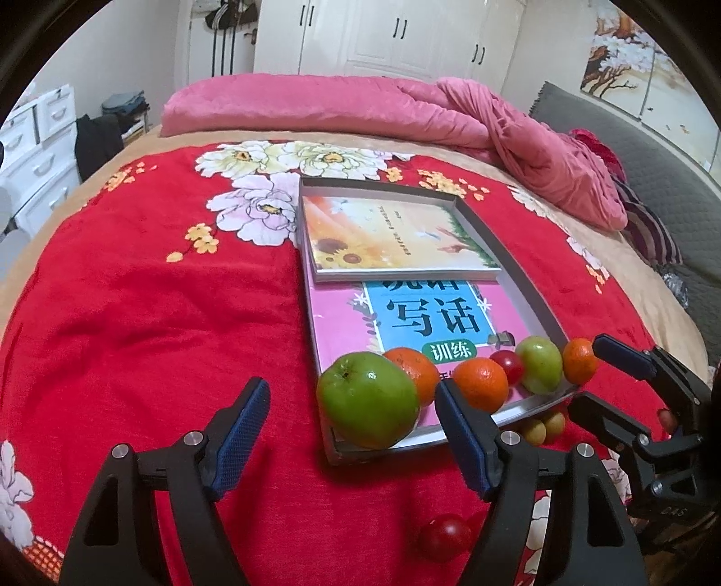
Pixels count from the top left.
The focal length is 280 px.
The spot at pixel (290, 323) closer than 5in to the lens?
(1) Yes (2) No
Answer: (2)
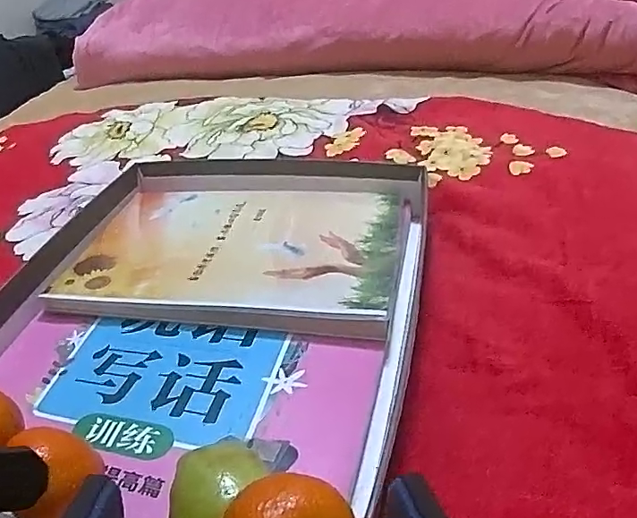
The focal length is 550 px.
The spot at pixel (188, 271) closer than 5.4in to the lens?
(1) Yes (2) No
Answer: (2)
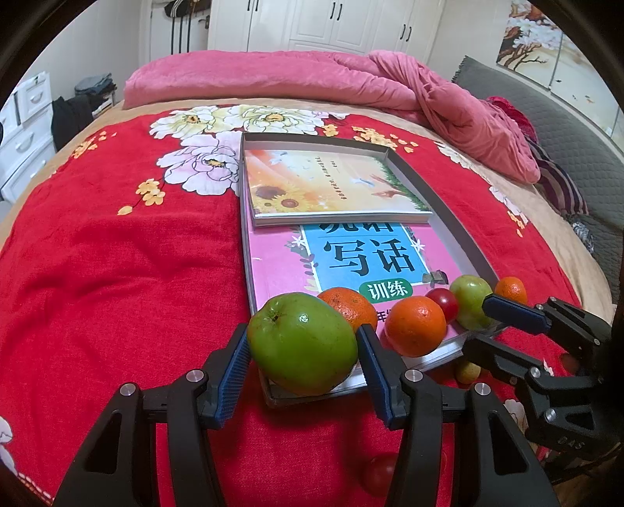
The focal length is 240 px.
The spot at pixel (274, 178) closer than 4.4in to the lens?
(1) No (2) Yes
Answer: (1)
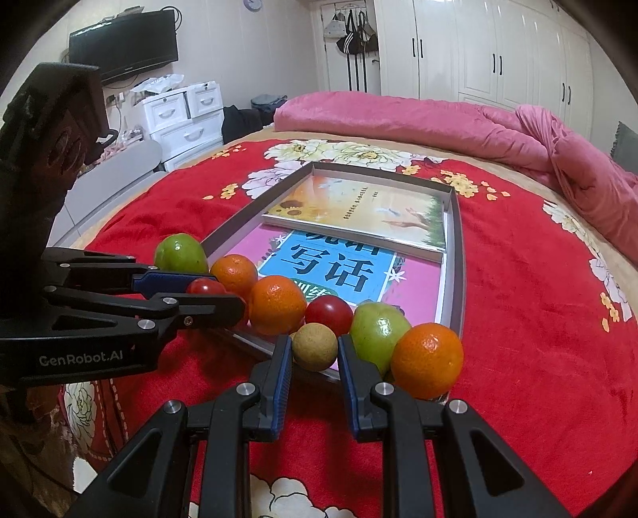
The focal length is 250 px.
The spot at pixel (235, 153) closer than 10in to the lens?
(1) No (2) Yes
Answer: (1)
